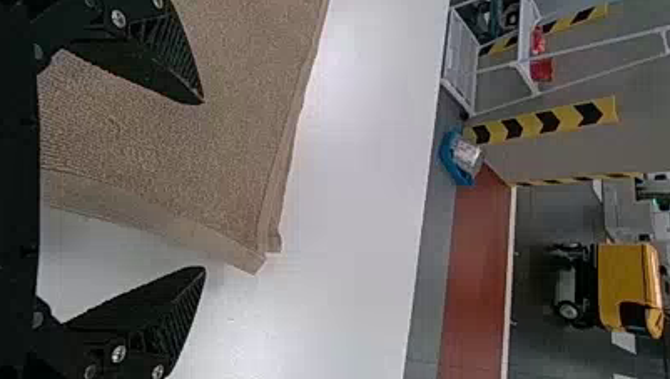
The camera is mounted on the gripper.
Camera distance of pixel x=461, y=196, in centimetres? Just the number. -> 225.0
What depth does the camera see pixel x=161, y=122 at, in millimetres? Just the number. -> 238
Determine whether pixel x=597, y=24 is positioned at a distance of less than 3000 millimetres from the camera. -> yep
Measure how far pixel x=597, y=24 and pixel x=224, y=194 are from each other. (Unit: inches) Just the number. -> 95.6
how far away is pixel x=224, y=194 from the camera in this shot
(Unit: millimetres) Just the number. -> 263
